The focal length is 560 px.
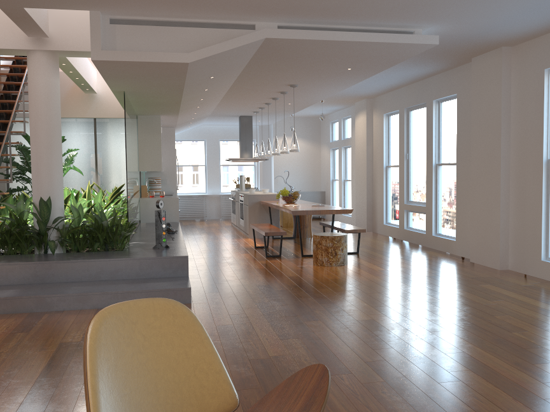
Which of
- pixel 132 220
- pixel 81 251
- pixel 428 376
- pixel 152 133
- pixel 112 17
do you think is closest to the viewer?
pixel 428 376

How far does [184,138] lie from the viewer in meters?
15.1

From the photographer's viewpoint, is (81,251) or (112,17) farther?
(81,251)

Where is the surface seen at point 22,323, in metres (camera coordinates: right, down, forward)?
(-2.10, 0.98, 4.72)

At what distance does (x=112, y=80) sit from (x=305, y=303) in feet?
10.7

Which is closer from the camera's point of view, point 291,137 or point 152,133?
point 152,133

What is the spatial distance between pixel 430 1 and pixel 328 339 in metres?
3.04

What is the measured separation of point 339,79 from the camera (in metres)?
7.93

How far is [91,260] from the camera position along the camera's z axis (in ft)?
18.8

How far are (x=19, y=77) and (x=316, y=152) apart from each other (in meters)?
8.06

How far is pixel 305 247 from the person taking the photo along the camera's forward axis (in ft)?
30.6

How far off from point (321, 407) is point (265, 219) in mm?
8876

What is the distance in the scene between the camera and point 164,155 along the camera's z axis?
41.0 feet

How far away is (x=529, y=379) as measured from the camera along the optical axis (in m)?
3.26

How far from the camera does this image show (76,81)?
8.99 meters

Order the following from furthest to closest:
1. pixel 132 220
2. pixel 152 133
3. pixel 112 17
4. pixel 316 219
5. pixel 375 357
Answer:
pixel 316 219, pixel 152 133, pixel 132 220, pixel 112 17, pixel 375 357

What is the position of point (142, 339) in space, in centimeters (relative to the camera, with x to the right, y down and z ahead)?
(-49, 50, 212)

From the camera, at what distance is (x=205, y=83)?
717 cm

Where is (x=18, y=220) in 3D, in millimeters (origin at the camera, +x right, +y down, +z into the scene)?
(-2842, 166, 6301)

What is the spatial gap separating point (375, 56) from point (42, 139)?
150 inches

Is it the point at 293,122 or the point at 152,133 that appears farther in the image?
the point at 293,122

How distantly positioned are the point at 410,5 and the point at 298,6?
1.00 meters

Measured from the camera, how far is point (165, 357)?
212 cm
